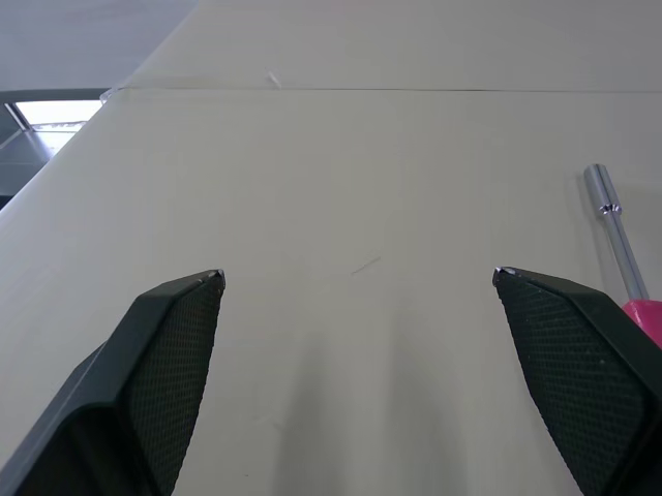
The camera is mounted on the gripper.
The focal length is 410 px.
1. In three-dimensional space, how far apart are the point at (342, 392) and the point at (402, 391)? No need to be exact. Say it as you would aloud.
Two centimetres
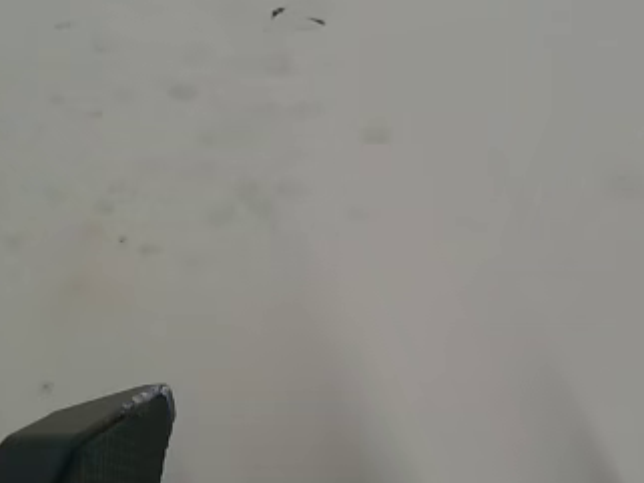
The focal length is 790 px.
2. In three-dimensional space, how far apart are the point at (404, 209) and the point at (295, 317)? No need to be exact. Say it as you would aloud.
Four centimetres
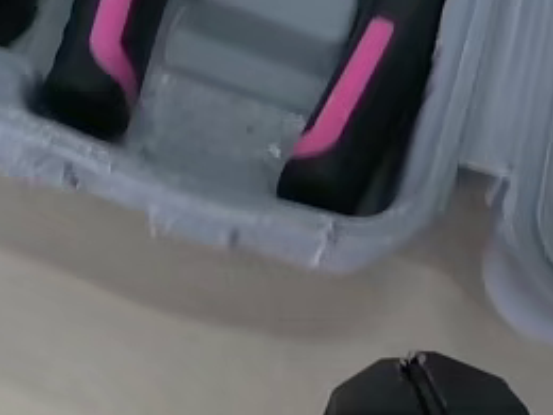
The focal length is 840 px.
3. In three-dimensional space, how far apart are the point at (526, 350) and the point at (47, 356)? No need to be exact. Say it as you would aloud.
Seven centimetres
